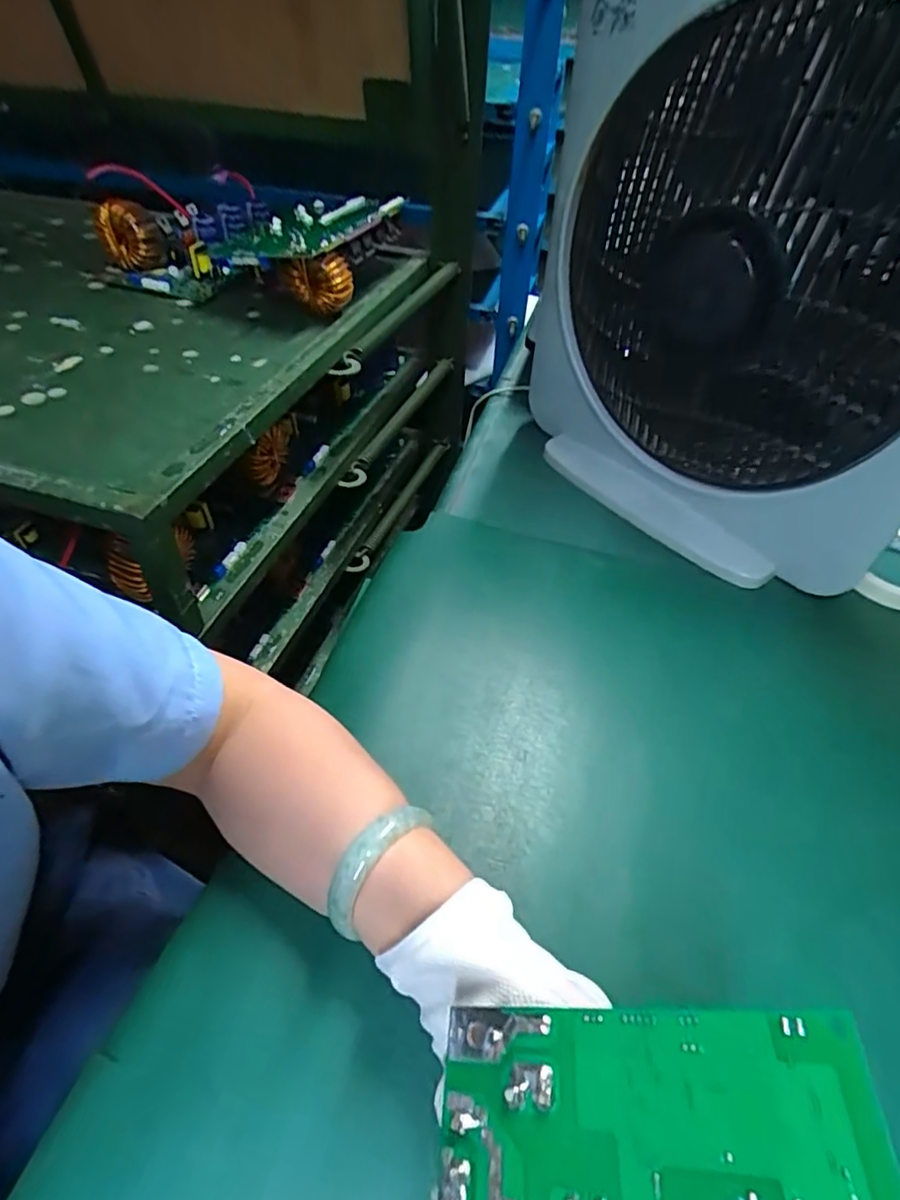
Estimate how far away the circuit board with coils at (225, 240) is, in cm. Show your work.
Edge pixels: (86, 180), (402, 214)
Real size ≈ 33.4 cm
Apparent size = sqrt((402 - 86)^2 + (214 - 180)^2) = 318 px
Focal length ≈ 600 px
Distance = focal length * real size / apparent size = 600 * 33.4 / 318 = 63.0 cm
